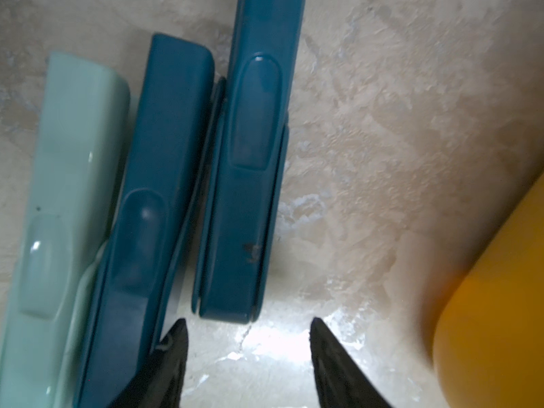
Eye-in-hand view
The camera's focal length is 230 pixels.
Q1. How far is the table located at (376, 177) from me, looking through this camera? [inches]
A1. About 4.6 inches

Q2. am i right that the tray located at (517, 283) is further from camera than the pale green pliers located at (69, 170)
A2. Yes

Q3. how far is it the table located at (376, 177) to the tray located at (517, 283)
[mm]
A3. About 62 millimetres

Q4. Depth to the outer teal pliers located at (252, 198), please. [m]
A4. About 0.078 metres

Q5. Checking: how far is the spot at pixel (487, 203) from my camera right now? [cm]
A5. About 12.7 centimetres

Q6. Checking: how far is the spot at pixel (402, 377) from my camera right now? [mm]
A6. About 130 millimetres

